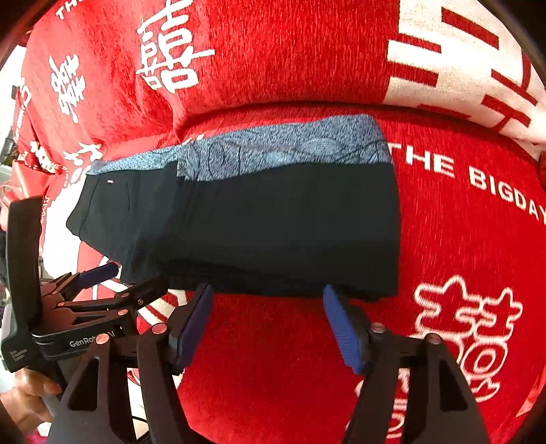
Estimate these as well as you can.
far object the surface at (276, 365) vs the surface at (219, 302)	the surface at (219, 302)
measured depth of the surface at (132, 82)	216 millimetres
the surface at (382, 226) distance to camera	146 millimetres
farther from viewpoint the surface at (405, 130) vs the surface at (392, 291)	the surface at (405, 130)
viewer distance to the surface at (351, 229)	154 millimetres
